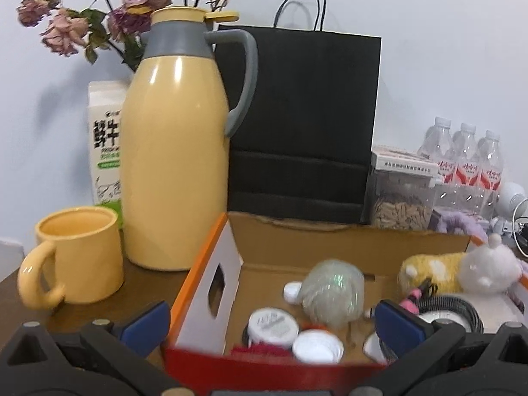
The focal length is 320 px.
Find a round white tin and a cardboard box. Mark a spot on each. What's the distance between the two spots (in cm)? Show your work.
Round white tin: at (273, 322), depth ≈ 25.2 cm
Cardboard box: at (271, 366), depth ≈ 15.7 cm
Difference across the image ≈ 0.5 cm
Depth difference = 25.2 − 15.7 = 9.5 cm
Total distance = √(difference across the image² + depth difference²) = √(0.5² + 9.5²) = 9.5 cm
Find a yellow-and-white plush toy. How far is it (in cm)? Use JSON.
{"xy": [468, 269], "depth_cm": 27.8}
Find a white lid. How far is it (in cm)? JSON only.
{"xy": [317, 345], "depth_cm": 23.8}
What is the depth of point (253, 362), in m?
0.157
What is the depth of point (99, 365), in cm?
7.5
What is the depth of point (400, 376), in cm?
6.6
